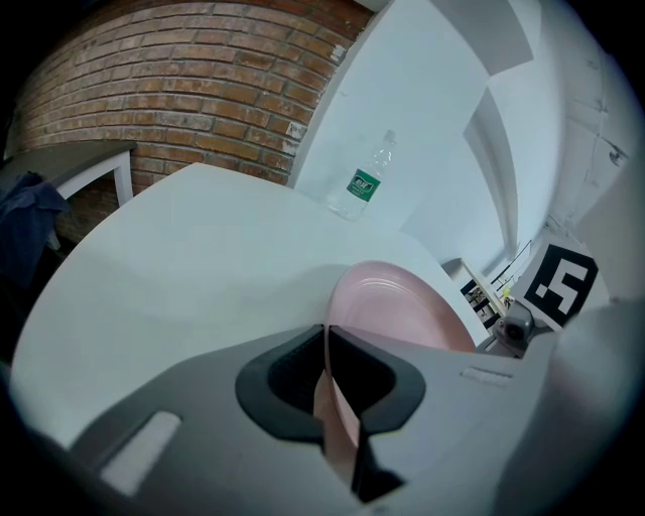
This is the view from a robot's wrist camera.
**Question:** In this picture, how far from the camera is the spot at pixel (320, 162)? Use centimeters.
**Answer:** 34.6 centimeters.

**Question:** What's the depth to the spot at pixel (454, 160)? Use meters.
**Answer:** 0.500 meters.

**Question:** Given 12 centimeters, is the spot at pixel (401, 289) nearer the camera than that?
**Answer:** No.

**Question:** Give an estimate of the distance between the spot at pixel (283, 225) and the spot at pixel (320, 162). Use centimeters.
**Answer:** 22.1 centimeters.

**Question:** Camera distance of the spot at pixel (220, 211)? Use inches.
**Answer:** 7.5 inches.

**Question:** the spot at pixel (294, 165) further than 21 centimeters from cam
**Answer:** Yes.

